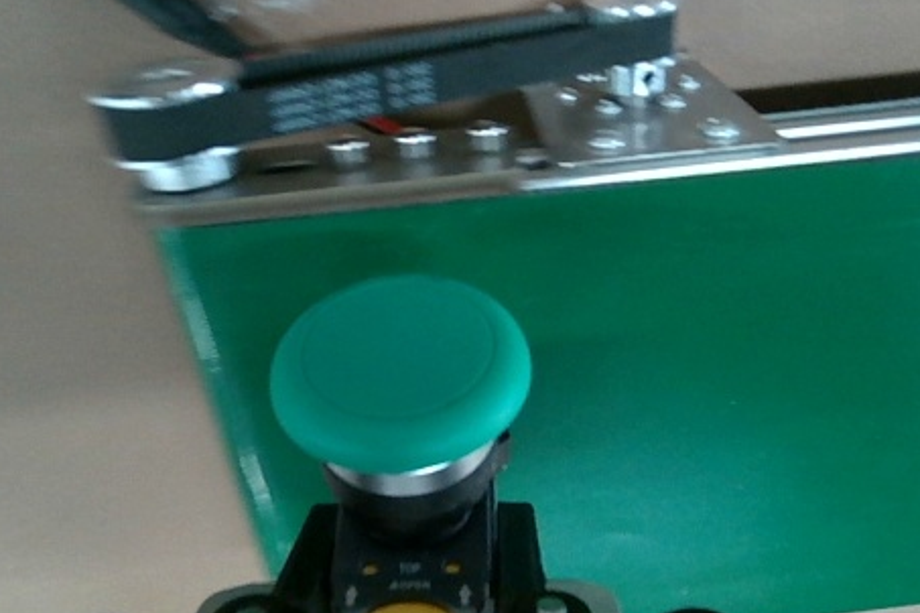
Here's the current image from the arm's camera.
1. I'm about to grab the green-capped button at pixel column 405, row 370. How wide is it? [cm] Answer in JSON.
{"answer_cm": 4.0}
2. How far back from the lens is the green-capped button at pixel column 405, row 370? [cm] Answer in JSON.
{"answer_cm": 12.1}
